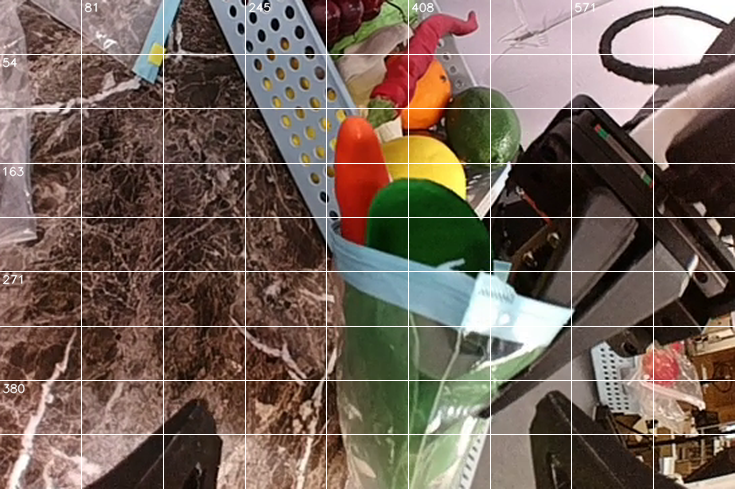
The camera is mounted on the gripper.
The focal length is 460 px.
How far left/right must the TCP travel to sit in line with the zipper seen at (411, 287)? right by 1.0 cm
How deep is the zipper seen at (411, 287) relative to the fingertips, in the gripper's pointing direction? 3.8 cm
